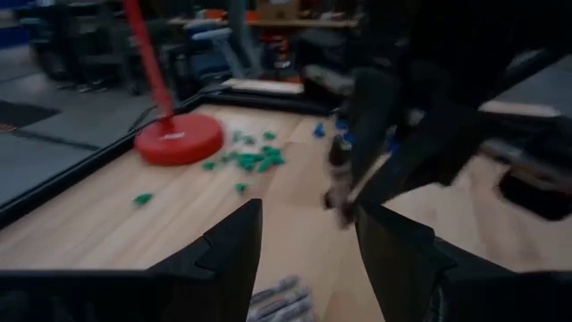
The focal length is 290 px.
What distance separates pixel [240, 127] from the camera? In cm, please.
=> 56 centimeters
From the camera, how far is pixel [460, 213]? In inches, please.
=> 13 inches
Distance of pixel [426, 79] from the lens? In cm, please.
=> 16 centimeters
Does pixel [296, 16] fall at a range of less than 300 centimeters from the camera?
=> Yep
